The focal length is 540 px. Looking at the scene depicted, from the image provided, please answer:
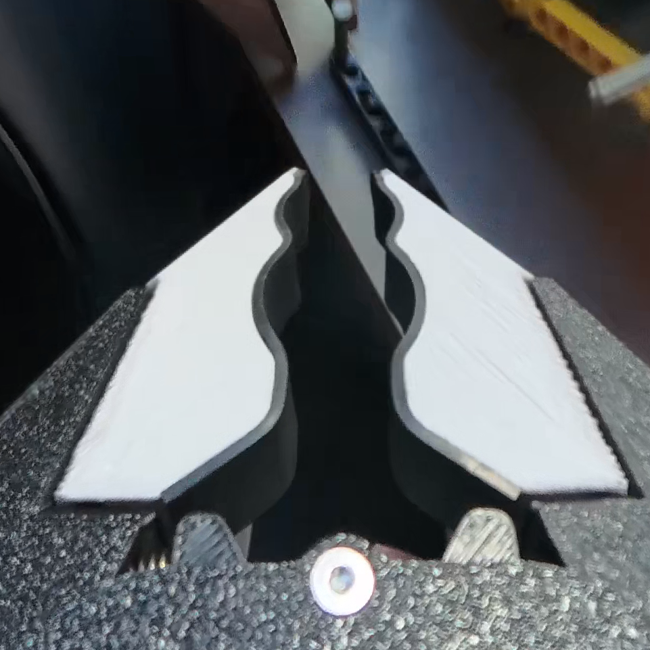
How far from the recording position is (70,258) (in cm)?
25.8

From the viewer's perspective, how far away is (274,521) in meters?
0.251

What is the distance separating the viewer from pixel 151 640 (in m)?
0.054

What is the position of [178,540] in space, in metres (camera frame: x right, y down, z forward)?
(-0.015, 0.022, 0.064)

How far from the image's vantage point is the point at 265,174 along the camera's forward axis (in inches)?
13.34

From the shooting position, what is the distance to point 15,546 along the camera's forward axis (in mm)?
64

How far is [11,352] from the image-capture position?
219mm

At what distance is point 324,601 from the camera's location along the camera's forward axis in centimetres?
5.6

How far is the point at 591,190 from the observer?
16.9 centimetres

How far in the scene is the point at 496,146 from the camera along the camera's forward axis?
17.1cm
